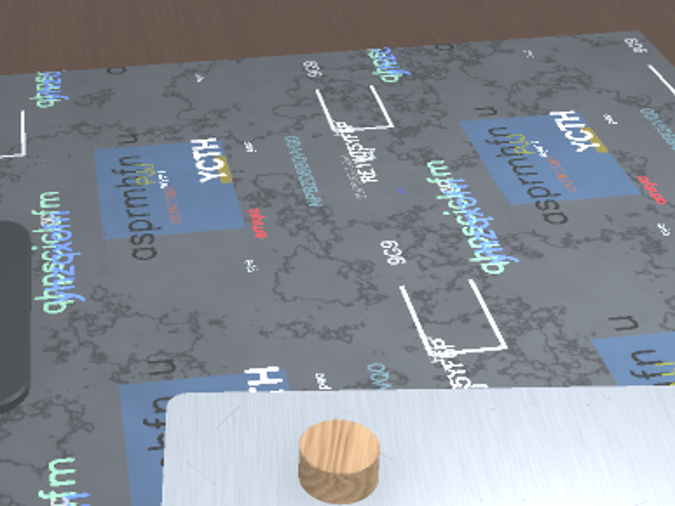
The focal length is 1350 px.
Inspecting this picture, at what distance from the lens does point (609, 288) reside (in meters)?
0.971

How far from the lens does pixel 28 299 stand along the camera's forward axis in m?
0.922

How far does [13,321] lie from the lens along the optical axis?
89.7 cm

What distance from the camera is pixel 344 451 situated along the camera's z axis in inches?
30.74

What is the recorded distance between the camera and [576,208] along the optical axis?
3.480 ft

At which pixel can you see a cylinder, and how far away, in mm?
(339, 461), 773 mm

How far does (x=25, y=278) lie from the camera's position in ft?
3.086

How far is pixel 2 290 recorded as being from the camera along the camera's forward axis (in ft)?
3.042
